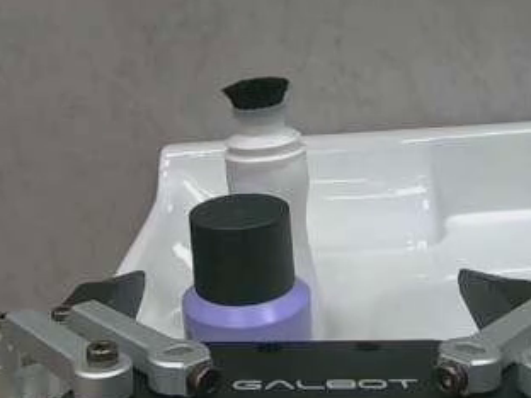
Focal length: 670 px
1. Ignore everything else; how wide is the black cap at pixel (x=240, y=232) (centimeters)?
Approximately 3.3 cm.
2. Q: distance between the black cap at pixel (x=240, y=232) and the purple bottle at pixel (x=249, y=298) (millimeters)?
It's about 22 mm.
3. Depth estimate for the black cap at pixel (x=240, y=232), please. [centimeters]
It's 21.5 cm away.
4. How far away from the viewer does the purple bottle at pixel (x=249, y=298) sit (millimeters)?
Roughly 216 mm from the viewpoint.
